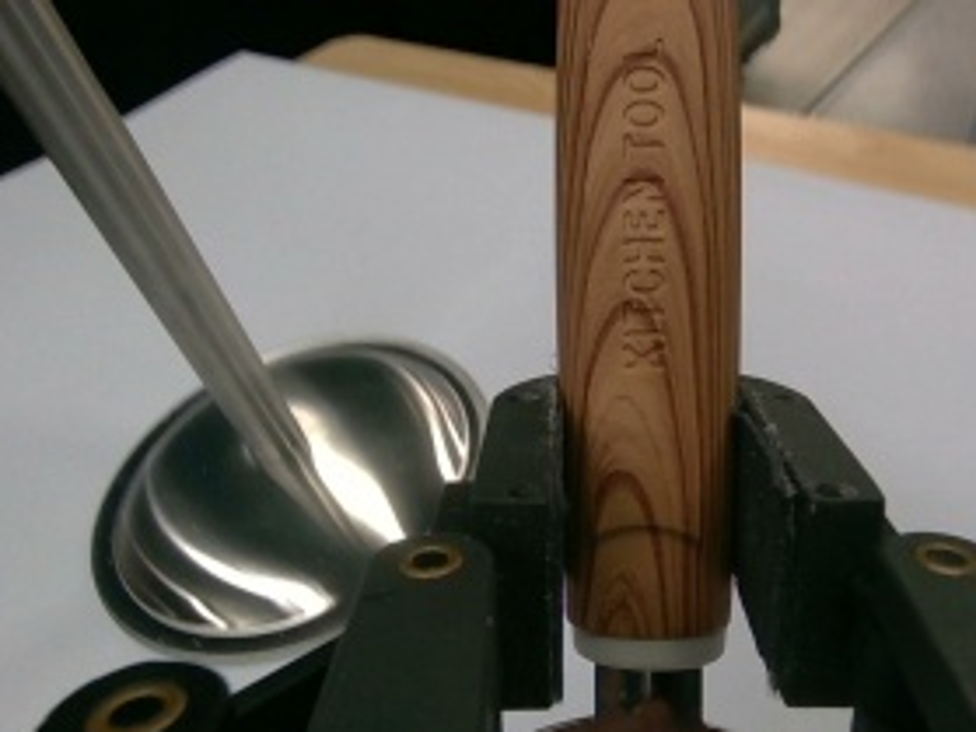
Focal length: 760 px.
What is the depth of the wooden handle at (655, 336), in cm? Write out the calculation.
Real span: about 2.2 cm
Edge pixels: (561, 336), (736, 336)
Apparent span = 736 - 561 = 175 px
Distance from the camera = focal length * real span / apparent span = 760 * 2.2 / 175 = 9.6 cm
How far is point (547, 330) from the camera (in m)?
0.329
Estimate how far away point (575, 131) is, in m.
0.091
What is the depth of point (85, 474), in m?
0.303
